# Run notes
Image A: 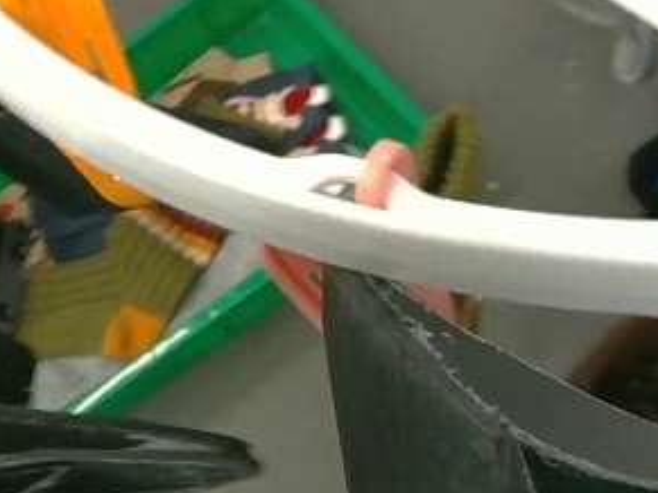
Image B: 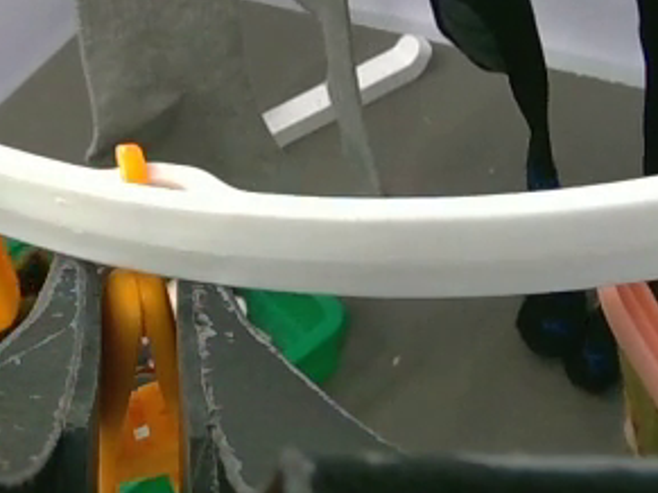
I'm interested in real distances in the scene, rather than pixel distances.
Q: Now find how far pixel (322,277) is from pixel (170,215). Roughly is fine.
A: Approximately 22mm.
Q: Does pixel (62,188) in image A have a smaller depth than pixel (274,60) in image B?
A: Yes.
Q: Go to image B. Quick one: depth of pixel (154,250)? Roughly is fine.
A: Approximately 117mm.
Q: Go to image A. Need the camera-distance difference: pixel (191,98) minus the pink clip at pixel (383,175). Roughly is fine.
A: Approximately 550mm.
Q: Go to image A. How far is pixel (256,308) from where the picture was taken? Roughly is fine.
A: Approximately 591mm.
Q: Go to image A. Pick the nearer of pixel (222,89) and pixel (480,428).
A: Pixel (480,428).
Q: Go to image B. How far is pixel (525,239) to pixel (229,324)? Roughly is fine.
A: Approximately 39mm.
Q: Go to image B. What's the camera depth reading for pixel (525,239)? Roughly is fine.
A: Approximately 117mm.
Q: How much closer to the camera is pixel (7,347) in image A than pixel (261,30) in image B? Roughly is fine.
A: 644mm.
